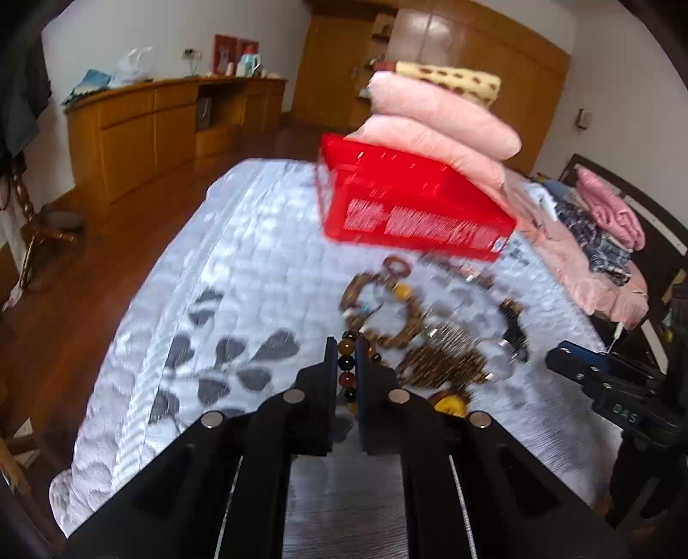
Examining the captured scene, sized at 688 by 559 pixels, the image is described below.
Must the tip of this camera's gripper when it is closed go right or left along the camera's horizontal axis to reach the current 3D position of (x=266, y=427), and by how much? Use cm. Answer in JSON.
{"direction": "left", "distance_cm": 2.0}

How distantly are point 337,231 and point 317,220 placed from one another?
0.157 feet

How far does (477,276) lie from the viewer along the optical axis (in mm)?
289

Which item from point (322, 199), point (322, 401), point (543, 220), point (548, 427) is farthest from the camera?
point (543, 220)

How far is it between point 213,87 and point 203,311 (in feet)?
7.454

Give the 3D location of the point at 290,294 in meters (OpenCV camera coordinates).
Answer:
(-0.045, 0.009, 0.207)

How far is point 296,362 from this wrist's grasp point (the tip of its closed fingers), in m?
0.049

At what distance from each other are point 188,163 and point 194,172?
176mm

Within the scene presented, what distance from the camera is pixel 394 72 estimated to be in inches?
31.56

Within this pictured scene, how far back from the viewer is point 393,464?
0.407ft

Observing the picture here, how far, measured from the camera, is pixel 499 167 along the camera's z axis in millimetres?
920

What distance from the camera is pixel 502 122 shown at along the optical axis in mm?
829

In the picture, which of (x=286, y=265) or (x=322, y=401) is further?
(x=286, y=265)

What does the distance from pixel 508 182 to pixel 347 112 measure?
325.6cm

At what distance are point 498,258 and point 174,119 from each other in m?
1.780

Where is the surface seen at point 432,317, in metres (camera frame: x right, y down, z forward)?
(0.077, 0.031, 0.226)

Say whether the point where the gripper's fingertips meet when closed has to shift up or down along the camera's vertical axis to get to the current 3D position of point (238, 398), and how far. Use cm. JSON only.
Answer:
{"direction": "down", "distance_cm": 3.3}

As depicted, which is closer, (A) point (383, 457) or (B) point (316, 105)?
(A) point (383, 457)

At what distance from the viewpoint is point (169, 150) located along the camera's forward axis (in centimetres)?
122.4

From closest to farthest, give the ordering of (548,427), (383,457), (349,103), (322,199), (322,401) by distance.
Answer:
(322,401) < (383,457) < (548,427) < (322,199) < (349,103)

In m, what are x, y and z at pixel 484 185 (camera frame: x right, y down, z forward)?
(0.577, -0.404, 0.941)

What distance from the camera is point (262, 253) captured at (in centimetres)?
23.7

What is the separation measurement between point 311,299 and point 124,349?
0.151 m

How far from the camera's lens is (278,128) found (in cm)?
274.3

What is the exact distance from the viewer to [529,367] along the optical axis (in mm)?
201

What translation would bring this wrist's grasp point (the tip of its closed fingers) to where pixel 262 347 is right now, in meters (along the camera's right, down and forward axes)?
(-0.055, 0.008, 0.035)
